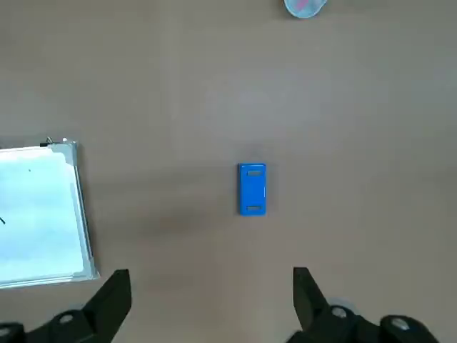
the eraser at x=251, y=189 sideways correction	5.3 cm right
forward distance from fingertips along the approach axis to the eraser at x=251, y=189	41.3 cm
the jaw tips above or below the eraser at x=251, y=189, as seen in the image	below
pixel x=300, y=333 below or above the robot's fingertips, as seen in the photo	below
